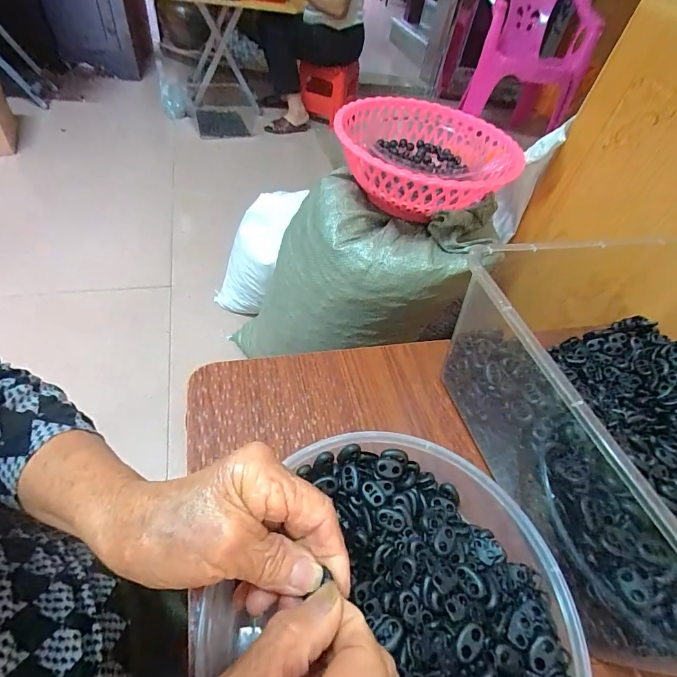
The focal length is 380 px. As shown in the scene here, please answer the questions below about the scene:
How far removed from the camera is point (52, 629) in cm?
23.3

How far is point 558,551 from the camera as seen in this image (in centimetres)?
27.0

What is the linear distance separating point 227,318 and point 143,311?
0.799 feet

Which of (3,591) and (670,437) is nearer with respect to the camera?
(3,591)

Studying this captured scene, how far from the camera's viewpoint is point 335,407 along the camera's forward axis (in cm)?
36.7

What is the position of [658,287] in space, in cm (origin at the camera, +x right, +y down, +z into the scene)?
(41.3, -6.6, 49.5)

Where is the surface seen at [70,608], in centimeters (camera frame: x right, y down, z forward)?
(-17.1, 17.2, 24.5)

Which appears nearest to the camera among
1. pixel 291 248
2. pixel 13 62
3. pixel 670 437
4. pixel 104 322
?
pixel 670 437

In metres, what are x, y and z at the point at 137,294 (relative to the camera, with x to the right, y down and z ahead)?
(-0.599, -0.132, 1.143)

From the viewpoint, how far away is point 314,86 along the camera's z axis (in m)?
1.958

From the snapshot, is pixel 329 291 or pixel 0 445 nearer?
pixel 0 445

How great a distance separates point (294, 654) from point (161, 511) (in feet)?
0.267

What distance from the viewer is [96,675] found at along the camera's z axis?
240 mm

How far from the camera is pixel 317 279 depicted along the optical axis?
2.094 feet

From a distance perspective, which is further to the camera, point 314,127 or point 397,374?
point 314,127

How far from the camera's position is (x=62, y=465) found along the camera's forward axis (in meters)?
0.210

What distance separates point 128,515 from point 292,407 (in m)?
0.192

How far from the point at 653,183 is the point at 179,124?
6.582ft

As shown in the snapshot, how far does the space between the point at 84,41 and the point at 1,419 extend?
2.458m

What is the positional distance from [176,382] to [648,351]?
1.209 meters

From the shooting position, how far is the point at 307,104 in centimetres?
210.7

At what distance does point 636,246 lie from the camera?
516mm

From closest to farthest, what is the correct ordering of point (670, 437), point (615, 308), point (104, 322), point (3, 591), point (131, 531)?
point (131, 531) < point (3, 591) < point (670, 437) < point (615, 308) < point (104, 322)
